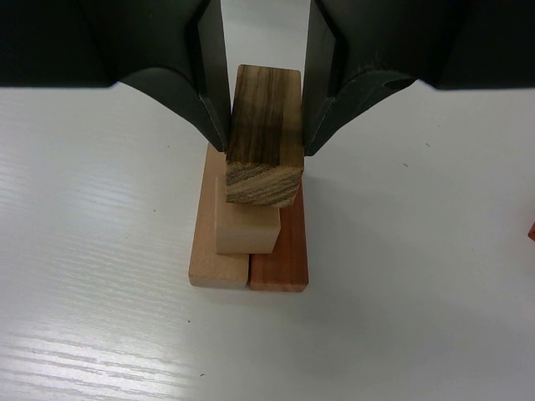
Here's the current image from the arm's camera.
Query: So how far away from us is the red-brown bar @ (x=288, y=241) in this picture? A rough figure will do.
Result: 7 inches.
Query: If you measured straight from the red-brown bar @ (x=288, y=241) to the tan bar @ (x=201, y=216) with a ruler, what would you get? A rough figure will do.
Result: 2 inches.
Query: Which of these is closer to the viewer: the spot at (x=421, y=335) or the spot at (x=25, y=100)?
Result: The spot at (x=421, y=335).
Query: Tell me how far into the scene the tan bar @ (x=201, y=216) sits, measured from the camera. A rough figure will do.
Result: 7 inches.
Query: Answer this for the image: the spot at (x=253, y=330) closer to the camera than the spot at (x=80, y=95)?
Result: Yes.
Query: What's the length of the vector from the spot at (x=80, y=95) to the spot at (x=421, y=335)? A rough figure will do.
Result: 11 inches.
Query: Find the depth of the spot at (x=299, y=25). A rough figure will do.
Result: 13 inches.
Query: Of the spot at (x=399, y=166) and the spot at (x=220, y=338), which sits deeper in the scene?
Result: The spot at (x=399, y=166).
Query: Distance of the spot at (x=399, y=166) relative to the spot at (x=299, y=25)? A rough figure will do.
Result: 7 inches.
